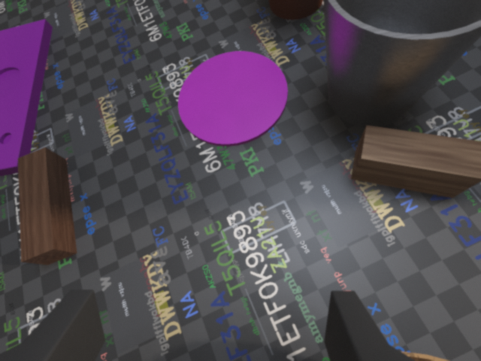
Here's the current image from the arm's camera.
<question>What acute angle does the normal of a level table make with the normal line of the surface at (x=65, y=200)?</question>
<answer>90 degrees.</answer>
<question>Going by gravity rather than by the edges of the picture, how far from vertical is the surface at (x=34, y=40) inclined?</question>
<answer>90 degrees.</answer>
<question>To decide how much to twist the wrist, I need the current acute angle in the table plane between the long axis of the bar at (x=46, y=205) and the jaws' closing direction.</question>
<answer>70 degrees.</answer>
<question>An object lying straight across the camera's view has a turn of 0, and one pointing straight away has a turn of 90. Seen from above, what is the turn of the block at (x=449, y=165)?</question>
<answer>16 degrees.</answer>
